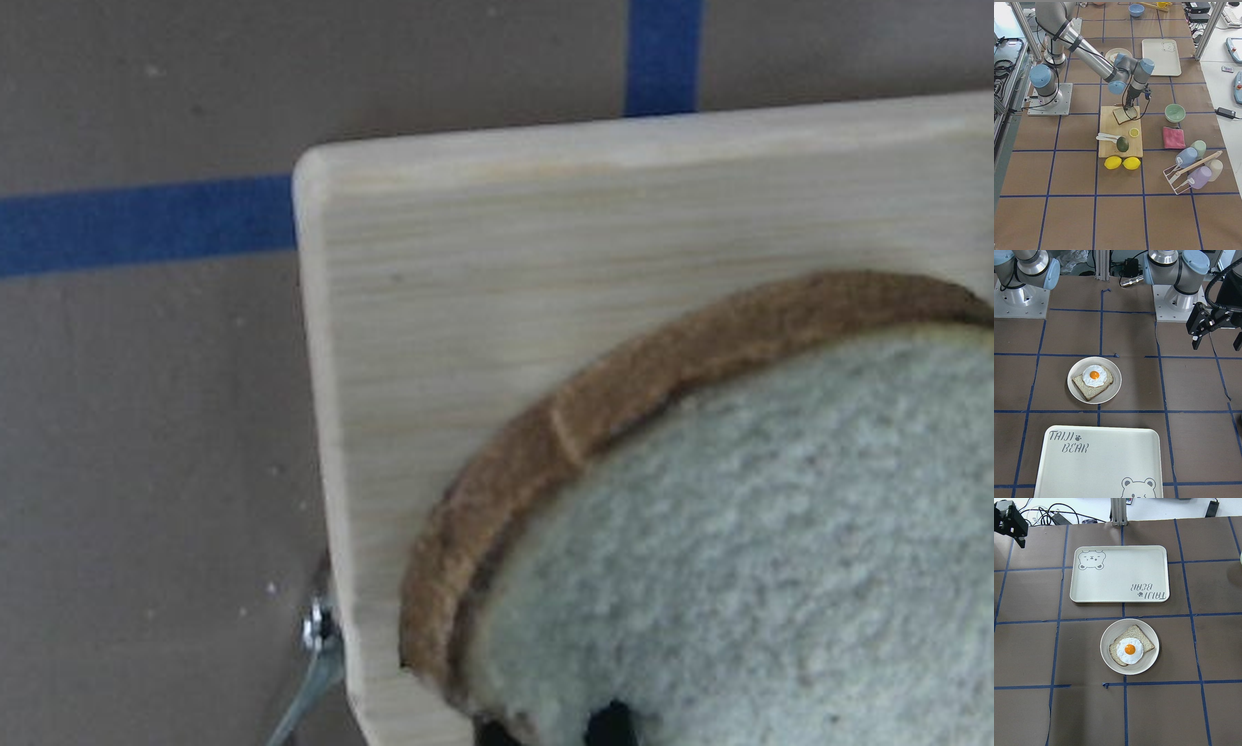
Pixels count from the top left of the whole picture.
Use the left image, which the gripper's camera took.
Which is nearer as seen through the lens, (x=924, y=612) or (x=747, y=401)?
(x=747, y=401)

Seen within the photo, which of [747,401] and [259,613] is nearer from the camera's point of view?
[747,401]

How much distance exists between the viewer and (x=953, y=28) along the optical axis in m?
0.141

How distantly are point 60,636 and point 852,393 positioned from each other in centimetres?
11.5

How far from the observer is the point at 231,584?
0.152 metres

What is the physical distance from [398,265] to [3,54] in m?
0.050

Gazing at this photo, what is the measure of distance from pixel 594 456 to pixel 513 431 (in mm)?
13

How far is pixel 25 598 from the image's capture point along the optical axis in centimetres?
14.5

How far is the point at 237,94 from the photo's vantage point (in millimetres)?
123

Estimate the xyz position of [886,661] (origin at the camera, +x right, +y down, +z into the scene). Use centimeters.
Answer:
(5.5, 4.1, 14.7)

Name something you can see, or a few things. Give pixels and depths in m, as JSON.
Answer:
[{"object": "bread", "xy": [825, 551], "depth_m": 0.136}]

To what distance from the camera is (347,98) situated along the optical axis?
0.415ft

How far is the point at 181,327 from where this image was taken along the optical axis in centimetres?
13.4

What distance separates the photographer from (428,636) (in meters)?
0.133

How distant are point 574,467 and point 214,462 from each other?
0.172 ft

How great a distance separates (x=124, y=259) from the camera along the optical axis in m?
0.128

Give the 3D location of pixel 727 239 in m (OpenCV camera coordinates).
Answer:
(0.029, -0.017, 0.131)
